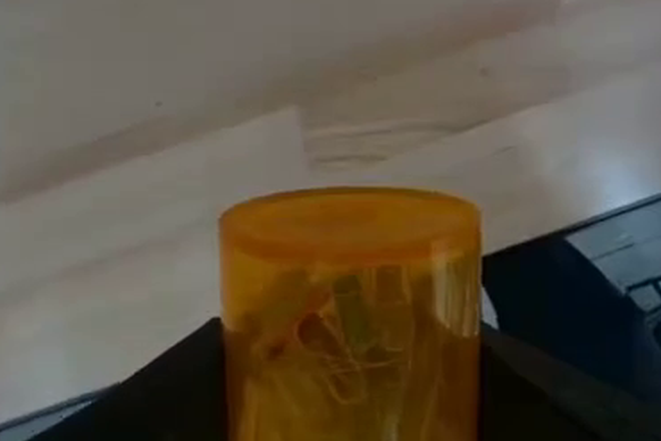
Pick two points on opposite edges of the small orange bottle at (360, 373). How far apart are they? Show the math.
True size: about 3.8 cm
Opposite edges: (227, 375), (477, 373)
Size in pixels = sqrt((477 - 227)^2 + (375 - 373)^2) = 250 px
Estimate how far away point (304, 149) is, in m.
0.19
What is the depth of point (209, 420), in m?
0.08
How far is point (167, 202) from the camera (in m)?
0.19
